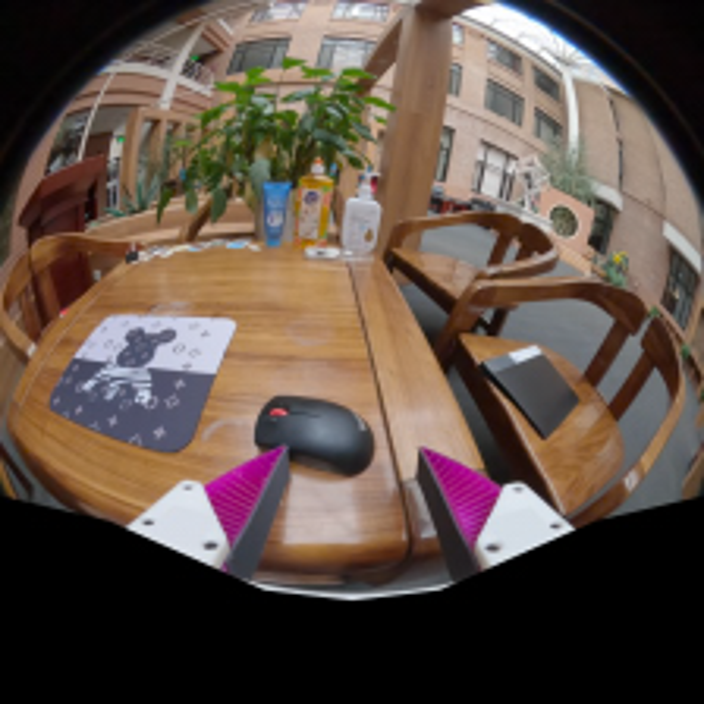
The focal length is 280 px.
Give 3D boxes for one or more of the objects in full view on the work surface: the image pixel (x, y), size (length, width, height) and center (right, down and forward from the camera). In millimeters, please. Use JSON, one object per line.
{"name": "black computer mouse", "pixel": [325, 435], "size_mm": [91, 49, 28], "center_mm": [-28, 66, 210]}

